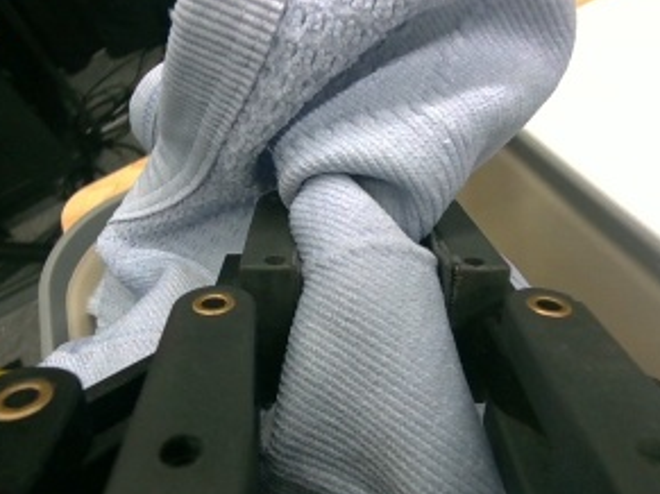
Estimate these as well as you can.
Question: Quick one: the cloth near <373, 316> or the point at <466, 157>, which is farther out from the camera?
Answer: point at <466, 157>

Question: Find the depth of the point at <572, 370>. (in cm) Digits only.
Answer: 6.2

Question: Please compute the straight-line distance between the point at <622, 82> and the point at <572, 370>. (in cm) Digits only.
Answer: 32.9

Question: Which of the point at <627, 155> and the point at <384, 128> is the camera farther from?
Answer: point at <627, 155>

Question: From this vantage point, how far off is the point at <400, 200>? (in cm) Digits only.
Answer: 9.6

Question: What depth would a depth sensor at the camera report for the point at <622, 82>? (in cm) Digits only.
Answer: 32.2

